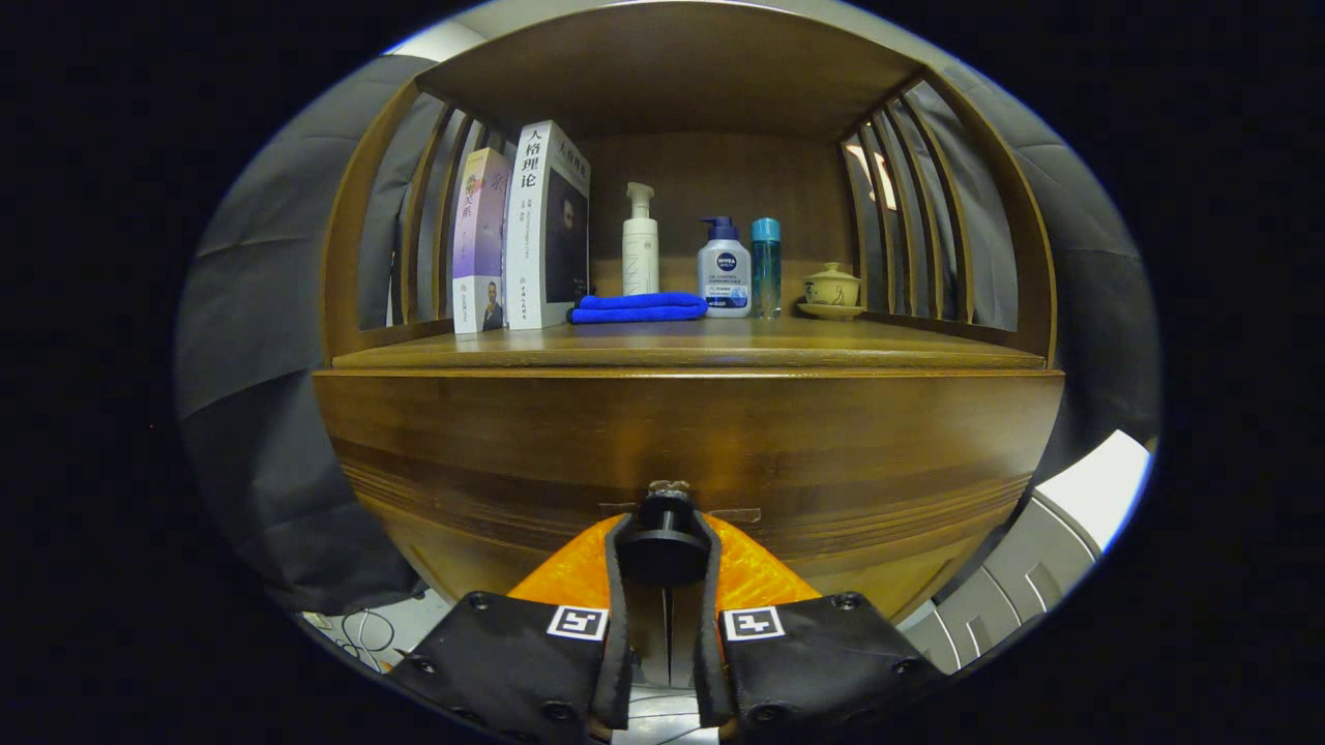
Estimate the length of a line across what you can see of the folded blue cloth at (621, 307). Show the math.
Physical size ≈ 13.3 cm
Edge pixels: (572, 309), (707, 305)
Size in pixels = √((707 − 572)² + (309 − 305)²) = 135 px
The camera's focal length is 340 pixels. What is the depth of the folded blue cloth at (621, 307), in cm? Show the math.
Distance = focal length × physical size / size in pixels = 340 × 13.3 / 135 = 33.5 cm
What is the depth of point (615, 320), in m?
0.317
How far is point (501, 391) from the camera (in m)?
0.153
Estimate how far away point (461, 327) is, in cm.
28.2
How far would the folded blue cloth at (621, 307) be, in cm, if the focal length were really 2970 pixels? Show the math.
Distance = focal length × physical size / size in pixels = 2970 × 13.3 / 135 = 292.6 cm
